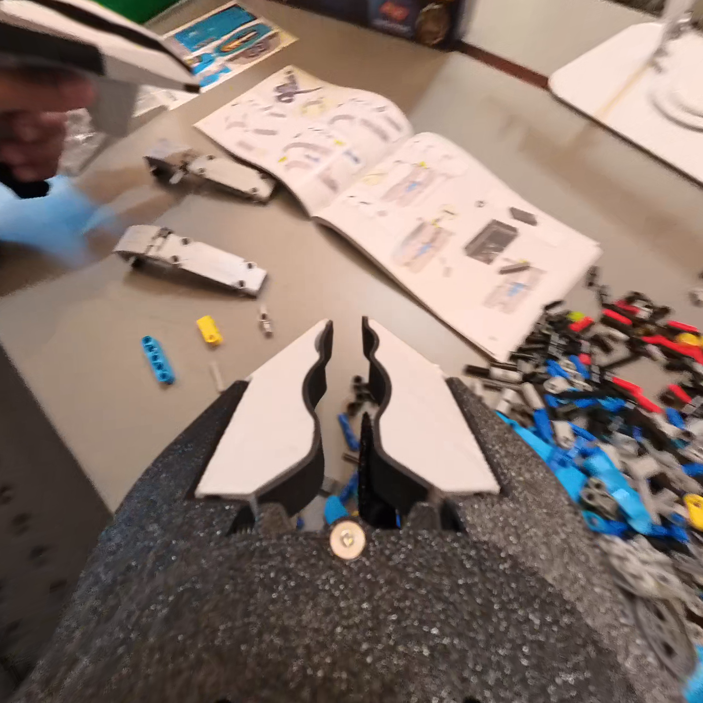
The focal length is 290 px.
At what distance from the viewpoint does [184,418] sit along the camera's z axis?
0.641ft

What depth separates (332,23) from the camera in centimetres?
34.8

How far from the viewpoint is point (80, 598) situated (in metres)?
0.048

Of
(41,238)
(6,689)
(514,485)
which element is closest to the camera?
(514,485)

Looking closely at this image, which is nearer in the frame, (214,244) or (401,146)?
(214,244)

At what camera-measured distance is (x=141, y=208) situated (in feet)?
0.862

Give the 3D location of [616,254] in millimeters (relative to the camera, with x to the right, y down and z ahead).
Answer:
(200, -73, 223)

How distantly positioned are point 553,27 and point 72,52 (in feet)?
1.480

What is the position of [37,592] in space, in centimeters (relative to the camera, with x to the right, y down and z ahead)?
(-15.7, 12.1, 14.8)

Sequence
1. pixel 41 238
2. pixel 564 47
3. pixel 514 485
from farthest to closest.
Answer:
pixel 564 47 → pixel 41 238 → pixel 514 485

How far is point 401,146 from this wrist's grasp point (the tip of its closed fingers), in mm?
211

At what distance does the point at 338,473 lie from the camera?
7.07 inches

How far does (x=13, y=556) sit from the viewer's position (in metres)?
0.154

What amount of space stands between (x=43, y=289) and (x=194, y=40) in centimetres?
34.6

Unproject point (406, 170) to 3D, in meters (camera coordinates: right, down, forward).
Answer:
(0.046, -0.149, 0.243)

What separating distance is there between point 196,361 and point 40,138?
0.646 ft

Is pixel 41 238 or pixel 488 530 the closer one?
pixel 488 530

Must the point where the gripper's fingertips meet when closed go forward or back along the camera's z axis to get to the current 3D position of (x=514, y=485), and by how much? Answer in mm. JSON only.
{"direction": "back", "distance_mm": 88}

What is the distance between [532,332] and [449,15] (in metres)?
0.333

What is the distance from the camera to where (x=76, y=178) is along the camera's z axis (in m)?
0.279

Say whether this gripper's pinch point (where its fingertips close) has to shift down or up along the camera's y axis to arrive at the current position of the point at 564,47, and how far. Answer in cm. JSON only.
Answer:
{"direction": "up", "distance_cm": 30.6}

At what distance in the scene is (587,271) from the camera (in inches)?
8.62

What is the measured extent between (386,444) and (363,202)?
0.703 ft

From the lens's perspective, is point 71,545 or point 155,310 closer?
point 71,545

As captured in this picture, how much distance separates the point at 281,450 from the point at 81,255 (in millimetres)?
292

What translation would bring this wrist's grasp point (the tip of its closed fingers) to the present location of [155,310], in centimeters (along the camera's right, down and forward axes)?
(-14.9, -1.6, 7.3)

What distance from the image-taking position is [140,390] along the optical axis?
203 millimetres
